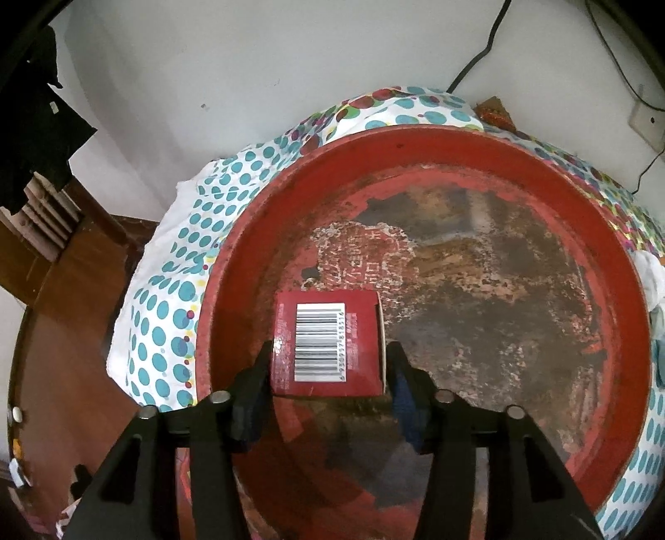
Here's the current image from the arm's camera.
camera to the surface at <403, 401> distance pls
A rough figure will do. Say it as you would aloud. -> eighty-three millimetres
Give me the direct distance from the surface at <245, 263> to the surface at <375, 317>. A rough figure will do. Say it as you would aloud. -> eighty-one millimetres
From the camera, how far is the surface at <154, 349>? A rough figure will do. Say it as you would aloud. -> two hundred sixty-three millimetres
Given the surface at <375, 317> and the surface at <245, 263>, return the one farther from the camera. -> the surface at <245, 263>
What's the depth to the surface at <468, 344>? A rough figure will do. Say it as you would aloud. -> one hundred thirty-two millimetres
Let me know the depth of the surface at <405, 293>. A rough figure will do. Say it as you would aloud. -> one hundred fifty-one millimetres
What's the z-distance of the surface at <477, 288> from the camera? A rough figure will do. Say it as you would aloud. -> one hundred forty-seven millimetres
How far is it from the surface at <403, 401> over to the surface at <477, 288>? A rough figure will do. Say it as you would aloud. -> one hundred two millimetres
